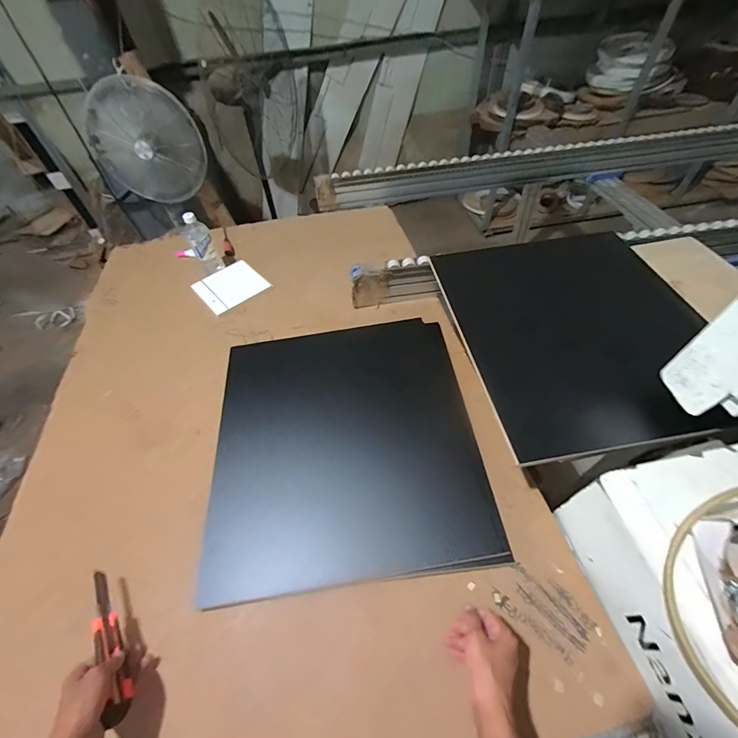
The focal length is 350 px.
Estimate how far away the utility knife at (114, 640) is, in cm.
52.6
